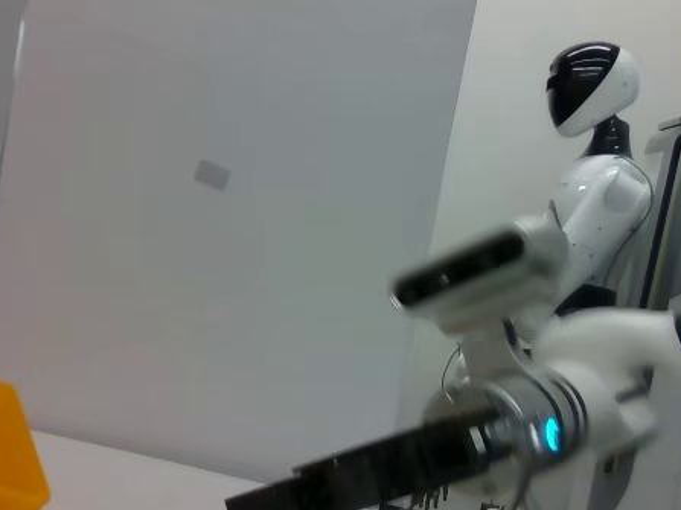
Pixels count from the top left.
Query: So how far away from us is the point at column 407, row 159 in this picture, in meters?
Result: Looks like 0.817 m.
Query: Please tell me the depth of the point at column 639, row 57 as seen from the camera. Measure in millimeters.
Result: Maybe 2593 mm.
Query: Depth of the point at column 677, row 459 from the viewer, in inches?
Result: Roughly 79.9 in.
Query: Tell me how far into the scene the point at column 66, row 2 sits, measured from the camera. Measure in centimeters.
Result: Roughly 82.0 cm.
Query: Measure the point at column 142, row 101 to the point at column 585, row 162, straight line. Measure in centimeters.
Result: The distance is about 140.8 cm.
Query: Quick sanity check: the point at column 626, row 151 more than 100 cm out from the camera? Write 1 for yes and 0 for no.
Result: 1
